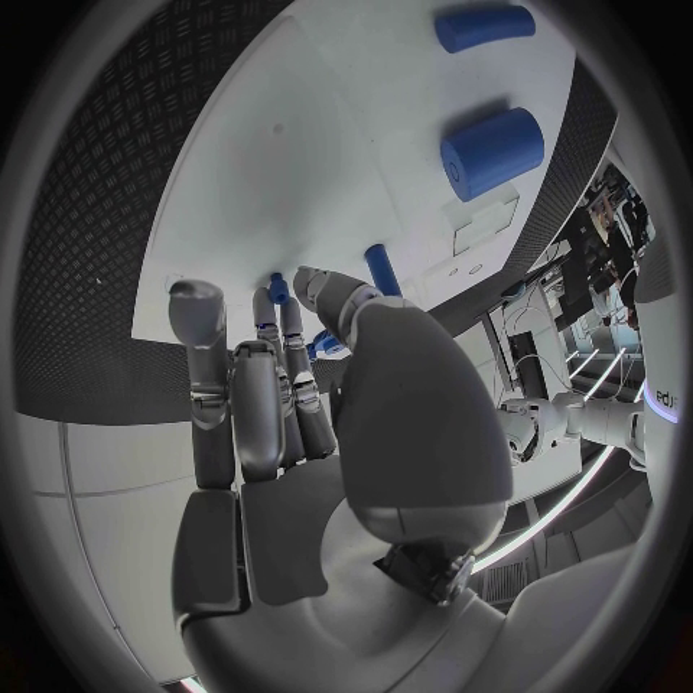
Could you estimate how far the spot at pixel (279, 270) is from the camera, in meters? 0.134 m.
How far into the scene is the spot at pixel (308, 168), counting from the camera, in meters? 0.076 m.
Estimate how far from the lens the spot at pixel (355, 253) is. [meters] 0.146 m.
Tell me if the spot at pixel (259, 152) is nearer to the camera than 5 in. Yes.
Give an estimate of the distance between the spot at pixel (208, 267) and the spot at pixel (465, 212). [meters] 0.192 m.
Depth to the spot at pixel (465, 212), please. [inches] 4.9 in.
